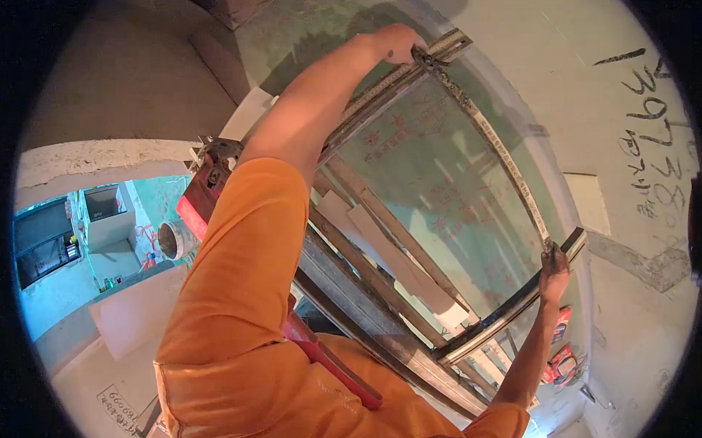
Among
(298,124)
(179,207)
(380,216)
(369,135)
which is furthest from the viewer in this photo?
(369,135)

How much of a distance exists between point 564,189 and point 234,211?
5.320ft

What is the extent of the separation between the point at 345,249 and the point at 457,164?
97.4 cm

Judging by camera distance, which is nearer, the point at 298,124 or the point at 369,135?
the point at 298,124

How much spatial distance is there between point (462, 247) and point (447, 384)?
0.917m

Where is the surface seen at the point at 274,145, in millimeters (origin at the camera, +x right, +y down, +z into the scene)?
(-75, -73, 206)

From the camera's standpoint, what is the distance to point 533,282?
460 millimetres

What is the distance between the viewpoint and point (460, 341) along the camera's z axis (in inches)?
20.49

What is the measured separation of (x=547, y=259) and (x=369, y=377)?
1.650 feet

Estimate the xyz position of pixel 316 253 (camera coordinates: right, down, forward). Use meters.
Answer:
(-0.079, 0.079, 0.510)

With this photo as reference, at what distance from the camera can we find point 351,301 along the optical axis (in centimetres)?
51.8

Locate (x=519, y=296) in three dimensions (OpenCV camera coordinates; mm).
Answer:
(465, 211, 471)

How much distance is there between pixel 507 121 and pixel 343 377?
1.599 meters

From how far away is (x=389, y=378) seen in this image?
38.5 cm

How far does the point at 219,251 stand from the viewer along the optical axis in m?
0.151

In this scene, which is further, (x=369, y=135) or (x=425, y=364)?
(x=369, y=135)

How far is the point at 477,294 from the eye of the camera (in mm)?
1331

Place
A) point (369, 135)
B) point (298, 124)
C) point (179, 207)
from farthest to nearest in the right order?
point (369, 135) > point (179, 207) > point (298, 124)

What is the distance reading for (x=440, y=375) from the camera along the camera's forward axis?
0.521 metres

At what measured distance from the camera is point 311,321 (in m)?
0.623

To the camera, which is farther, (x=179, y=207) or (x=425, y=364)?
(x=425, y=364)

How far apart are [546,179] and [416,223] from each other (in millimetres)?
983

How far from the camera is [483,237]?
124.6 centimetres
